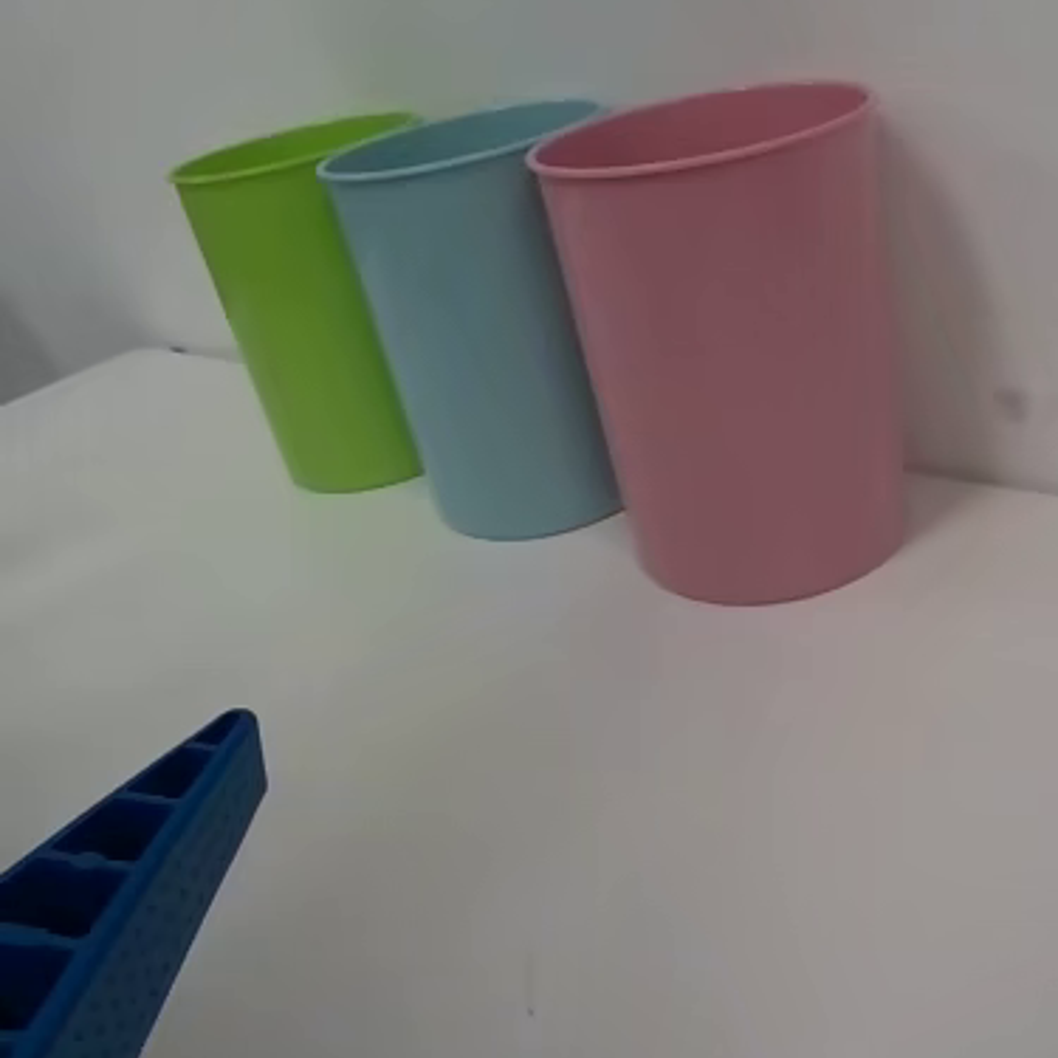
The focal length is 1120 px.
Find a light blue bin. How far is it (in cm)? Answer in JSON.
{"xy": [458, 269], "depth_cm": 57.6}
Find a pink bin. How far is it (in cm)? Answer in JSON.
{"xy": [732, 300], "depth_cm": 47.8}
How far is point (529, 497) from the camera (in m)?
0.64
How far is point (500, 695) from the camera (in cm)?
51.9
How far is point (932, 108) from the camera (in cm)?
54.0
